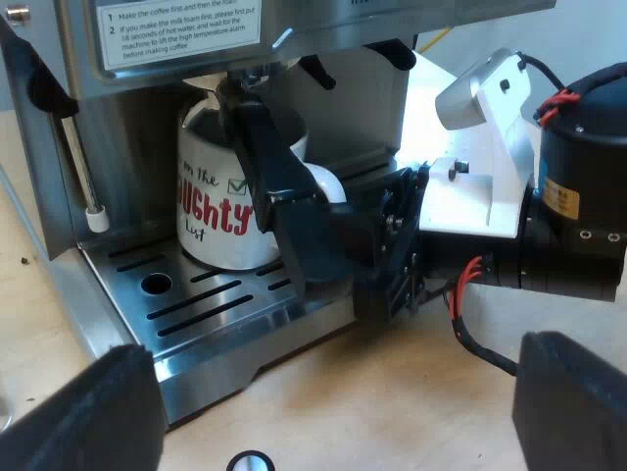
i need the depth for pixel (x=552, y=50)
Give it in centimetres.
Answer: I'd say 131.9 centimetres.
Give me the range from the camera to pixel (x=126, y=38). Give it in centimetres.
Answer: Its depth is about 22.1 centimetres.
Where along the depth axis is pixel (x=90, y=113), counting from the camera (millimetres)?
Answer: It's 346 millimetres away.
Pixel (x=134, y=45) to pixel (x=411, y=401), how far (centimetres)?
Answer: 29.6 centimetres
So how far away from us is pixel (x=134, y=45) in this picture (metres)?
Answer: 0.224 metres or so.
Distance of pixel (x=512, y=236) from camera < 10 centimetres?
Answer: No
